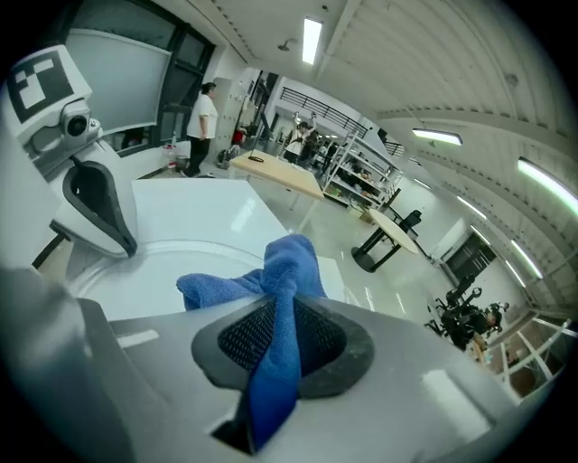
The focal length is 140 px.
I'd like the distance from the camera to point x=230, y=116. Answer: 2.35m
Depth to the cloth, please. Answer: 0.09m
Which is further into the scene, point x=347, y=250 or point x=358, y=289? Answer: point x=347, y=250
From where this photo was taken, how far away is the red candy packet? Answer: I don't see the red candy packet anywhere in the frame.
